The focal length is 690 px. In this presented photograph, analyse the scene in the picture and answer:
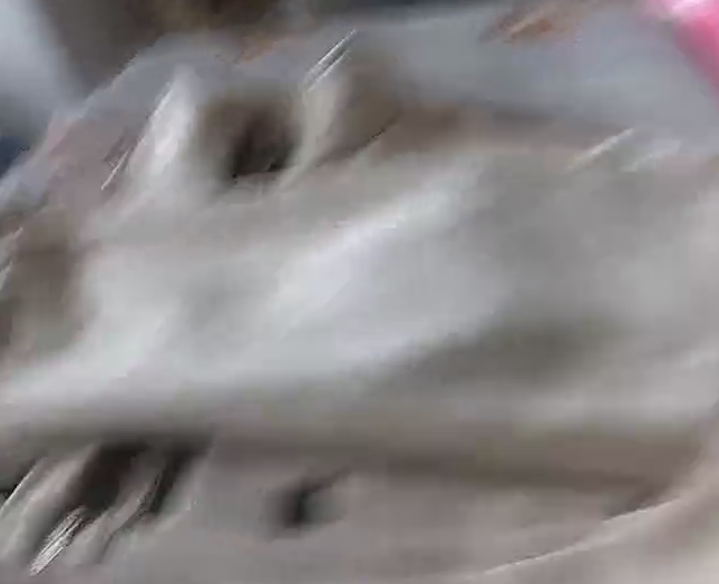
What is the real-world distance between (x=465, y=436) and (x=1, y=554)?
15.7 centimetres

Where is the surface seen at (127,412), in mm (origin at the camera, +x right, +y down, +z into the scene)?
(-80, 41, 224)

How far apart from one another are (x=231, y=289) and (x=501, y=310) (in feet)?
0.379

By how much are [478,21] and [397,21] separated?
0.080 meters

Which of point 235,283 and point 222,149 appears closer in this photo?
point 235,283

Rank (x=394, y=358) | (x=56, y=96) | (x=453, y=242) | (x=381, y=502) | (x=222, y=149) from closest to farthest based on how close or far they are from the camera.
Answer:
1. (x=381, y=502)
2. (x=394, y=358)
3. (x=453, y=242)
4. (x=222, y=149)
5. (x=56, y=96)

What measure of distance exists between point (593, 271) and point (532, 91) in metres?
0.233

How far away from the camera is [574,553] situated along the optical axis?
17.0cm

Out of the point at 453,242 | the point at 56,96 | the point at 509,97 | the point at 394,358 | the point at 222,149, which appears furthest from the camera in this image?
the point at 56,96

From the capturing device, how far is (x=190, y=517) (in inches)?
8.04

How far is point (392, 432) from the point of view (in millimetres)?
200

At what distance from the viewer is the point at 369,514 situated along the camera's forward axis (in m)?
0.194

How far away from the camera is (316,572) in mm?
179

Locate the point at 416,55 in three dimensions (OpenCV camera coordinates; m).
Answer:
(0.055, -0.190, 0.532)

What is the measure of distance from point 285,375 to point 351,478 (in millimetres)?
48

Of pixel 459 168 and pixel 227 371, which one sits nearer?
pixel 227 371

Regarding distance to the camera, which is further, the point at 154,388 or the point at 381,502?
the point at 154,388

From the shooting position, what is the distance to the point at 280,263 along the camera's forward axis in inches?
11.57

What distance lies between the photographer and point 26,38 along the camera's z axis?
1608 millimetres

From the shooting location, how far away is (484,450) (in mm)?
191

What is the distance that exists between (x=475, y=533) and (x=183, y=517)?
0.093 metres

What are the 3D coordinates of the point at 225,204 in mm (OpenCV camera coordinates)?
(-63, -43, 331)

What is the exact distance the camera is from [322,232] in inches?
11.86
